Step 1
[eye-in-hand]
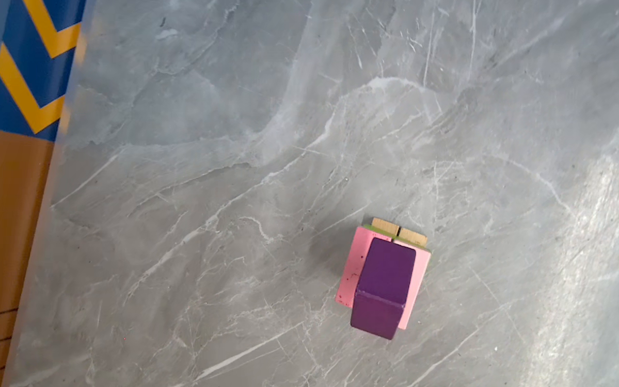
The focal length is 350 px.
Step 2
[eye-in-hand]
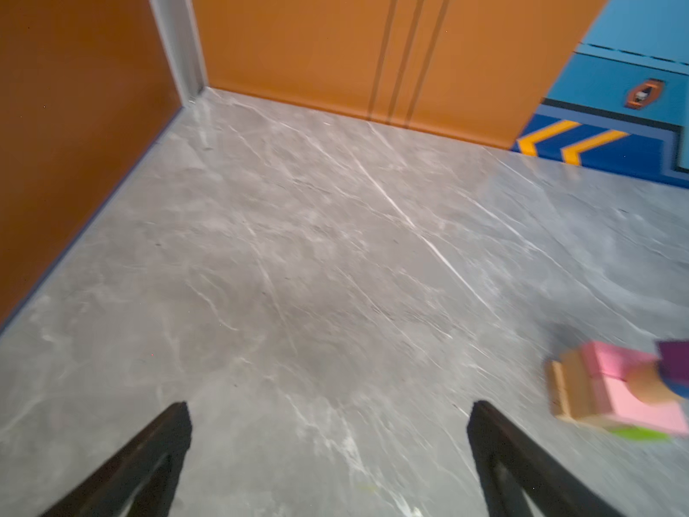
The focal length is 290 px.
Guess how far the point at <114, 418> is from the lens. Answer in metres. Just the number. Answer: 0.241
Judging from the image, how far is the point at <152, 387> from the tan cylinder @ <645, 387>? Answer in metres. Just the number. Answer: 0.417
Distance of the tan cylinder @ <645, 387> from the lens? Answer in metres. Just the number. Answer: 0.248
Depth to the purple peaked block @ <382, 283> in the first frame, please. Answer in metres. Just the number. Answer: 0.198
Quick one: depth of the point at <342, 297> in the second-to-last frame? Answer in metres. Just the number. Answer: 0.273
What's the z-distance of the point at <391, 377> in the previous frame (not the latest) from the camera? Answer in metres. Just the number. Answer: 0.315
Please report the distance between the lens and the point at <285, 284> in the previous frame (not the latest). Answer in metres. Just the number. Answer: 0.348
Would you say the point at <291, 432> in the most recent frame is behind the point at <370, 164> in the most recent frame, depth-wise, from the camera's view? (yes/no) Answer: no
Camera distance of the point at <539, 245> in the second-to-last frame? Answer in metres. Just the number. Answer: 0.288
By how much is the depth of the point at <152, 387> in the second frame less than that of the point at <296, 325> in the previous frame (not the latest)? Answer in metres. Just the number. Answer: 0.084
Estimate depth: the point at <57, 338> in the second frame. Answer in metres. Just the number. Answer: 0.266
